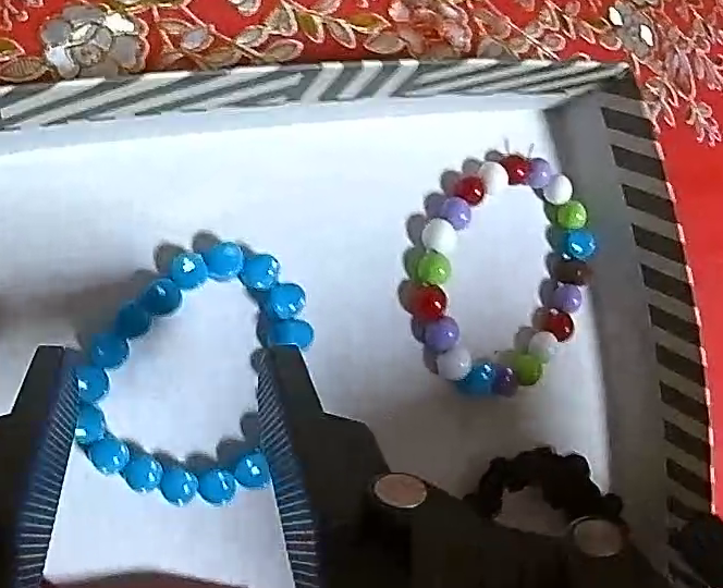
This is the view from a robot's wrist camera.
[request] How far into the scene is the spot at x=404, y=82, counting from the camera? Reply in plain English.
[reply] Looking through the camera, the spot at x=404, y=82 is about 164 millimetres away.
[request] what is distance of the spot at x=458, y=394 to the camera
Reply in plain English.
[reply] The camera is separated from the spot at x=458, y=394 by 192 millimetres.
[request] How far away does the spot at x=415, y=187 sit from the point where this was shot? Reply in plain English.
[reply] The distance from the camera to the spot at x=415, y=187 is 190 millimetres.
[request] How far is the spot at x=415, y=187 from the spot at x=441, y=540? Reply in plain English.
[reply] Between the spot at x=415, y=187 and the spot at x=441, y=540, the distance is 128 millimetres.
